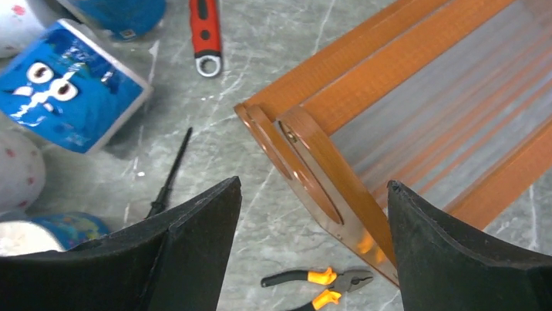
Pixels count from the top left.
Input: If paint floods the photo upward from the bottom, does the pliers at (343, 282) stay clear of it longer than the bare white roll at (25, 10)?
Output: No
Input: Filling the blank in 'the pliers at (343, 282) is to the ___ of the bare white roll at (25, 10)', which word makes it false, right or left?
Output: Left
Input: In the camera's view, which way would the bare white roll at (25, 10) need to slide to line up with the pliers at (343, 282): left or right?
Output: Right
